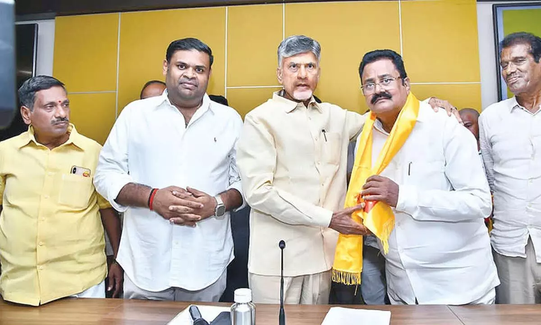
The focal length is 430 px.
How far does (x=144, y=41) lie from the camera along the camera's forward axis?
377 centimetres

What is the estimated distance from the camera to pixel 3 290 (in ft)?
6.78

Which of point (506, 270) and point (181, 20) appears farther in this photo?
point (181, 20)

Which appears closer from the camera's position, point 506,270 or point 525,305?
point 525,305

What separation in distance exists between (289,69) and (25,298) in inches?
63.5

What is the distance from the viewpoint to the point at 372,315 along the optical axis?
1.51 metres

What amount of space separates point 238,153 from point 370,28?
2.13 metres

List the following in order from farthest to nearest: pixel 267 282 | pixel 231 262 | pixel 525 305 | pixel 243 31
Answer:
pixel 243 31, pixel 231 262, pixel 267 282, pixel 525 305

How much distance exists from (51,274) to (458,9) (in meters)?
3.51

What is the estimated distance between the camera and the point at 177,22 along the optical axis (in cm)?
374

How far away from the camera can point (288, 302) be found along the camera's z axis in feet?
6.44

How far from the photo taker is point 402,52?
11.6 ft

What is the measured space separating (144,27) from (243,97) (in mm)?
1088

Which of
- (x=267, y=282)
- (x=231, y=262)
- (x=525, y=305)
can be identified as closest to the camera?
(x=525, y=305)

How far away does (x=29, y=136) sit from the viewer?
221 centimetres

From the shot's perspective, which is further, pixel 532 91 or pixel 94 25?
pixel 94 25

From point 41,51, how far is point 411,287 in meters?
3.86

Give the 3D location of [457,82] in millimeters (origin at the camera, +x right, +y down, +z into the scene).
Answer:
(1544, -660, 3510)

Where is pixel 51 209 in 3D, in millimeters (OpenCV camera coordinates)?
(-1091, 235, 2123)

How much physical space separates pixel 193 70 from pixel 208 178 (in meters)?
0.56

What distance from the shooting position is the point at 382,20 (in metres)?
3.58

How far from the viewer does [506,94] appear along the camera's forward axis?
3.48 metres

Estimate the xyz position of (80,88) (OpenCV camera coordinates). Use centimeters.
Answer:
(-173, -68, 388)
